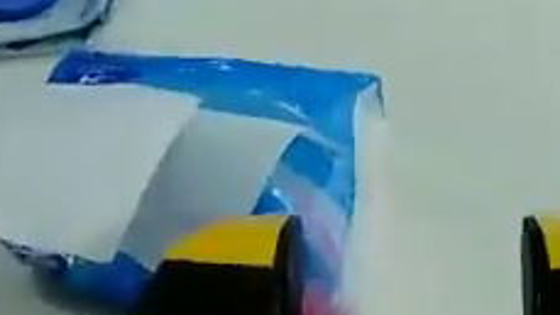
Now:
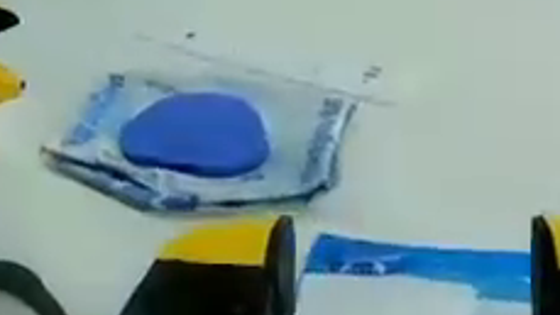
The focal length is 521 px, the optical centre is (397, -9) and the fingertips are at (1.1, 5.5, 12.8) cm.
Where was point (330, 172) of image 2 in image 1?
[107, 5]
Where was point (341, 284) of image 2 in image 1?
[72, 95]
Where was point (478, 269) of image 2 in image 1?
[207, 79]
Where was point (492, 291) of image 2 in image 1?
[216, 103]
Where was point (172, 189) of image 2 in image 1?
out of view
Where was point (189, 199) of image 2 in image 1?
out of view
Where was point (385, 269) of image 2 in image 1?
[115, 77]
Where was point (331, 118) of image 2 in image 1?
out of view
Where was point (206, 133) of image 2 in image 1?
out of view
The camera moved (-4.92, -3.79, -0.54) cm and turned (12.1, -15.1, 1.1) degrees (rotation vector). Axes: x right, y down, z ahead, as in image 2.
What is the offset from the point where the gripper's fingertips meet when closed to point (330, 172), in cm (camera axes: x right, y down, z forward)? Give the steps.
In image 1: (107, 5)
Lens distortion: too large to triangulate
Estimated depth ≈ 28.8 cm
Right of the camera ≈ -3.9 cm
Down from the camera ≈ 10.5 cm
Offset = (right, down, depth) - fingertips = (-3.9, 10.5, 28.8) - (1.1, 5.5, 12.8) = (-5.0, 5.0, 16.0) cm
Between the fingers? no
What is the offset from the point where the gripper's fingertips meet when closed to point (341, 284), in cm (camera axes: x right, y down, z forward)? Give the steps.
In image 1: (72, 95)
Lens distortion: too large to triangulate
Estimated depth ≈ 16.9 cm
Right of the camera ≈ -2.1 cm
Down from the camera ≈ 10.8 cm
Offset = (right, down, depth) - fingertips = (-2.1, 10.8, 16.9) - (1.1, 5.5, 12.8) = (-3.2, 5.3, 4.1) cm
Between the fingers? no
